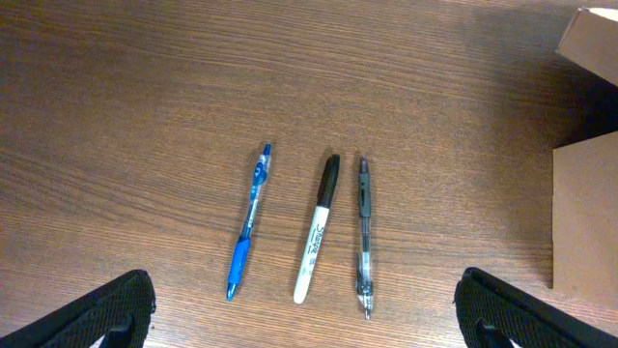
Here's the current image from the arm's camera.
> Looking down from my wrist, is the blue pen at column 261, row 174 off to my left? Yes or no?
Yes.
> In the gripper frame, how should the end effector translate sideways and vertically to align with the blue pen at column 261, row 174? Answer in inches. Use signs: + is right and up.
(-1.7, -2.1)
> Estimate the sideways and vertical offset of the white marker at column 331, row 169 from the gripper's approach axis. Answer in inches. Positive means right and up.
(+0.8, -2.0)
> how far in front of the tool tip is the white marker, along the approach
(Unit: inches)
7.5
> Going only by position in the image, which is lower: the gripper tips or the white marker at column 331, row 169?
The gripper tips.
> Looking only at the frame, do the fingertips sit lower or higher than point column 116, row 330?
Higher.
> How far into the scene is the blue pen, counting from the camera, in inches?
11.2
